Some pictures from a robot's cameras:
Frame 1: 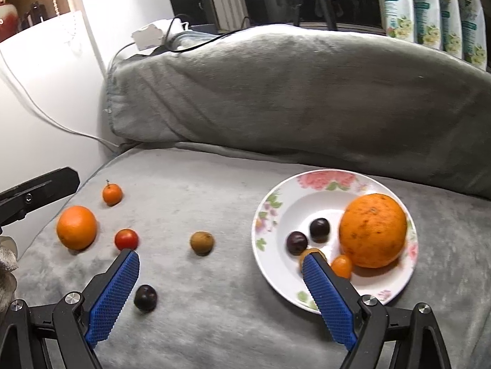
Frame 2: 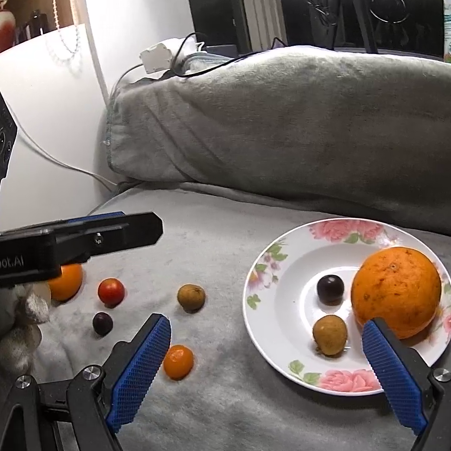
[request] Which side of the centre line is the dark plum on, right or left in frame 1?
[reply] left
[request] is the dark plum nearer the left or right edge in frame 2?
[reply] right
